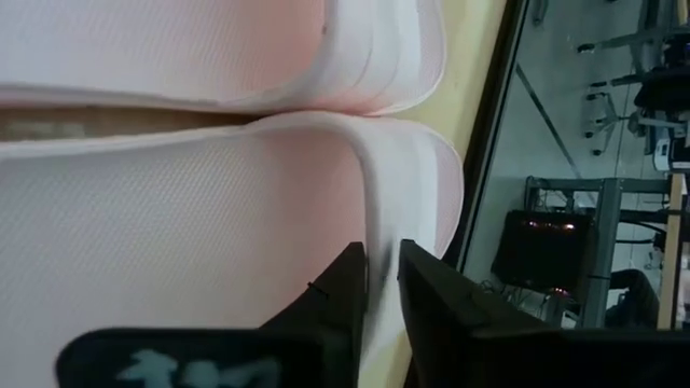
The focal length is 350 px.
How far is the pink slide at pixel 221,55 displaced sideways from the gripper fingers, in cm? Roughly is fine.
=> 5 cm to the left.
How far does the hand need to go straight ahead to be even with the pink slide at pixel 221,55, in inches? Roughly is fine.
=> About 1 in.
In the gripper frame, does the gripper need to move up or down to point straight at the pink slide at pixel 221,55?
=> Up.
